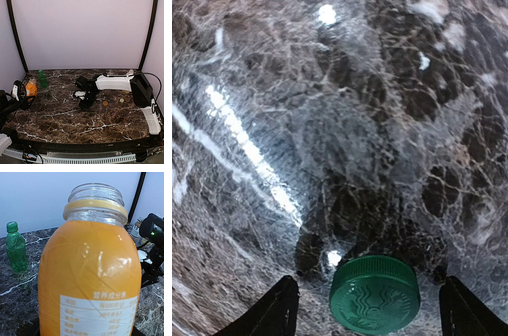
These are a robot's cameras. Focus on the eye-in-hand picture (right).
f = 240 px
how much to nudge the hand left or right for the loose green cap located at (x=374, y=294)
Answer in a sentence. That's 2 mm to the right.
Depth to the loose green cap located at (x=374, y=294), please. Tell me briefly. Depth: 86 mm.
